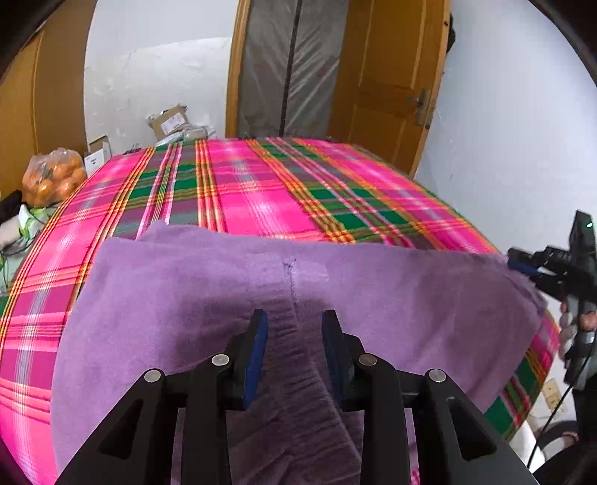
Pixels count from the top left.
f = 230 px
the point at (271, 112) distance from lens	1469 mm
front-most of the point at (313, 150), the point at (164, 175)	the point at (164, 175)
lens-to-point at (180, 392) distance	62 mm
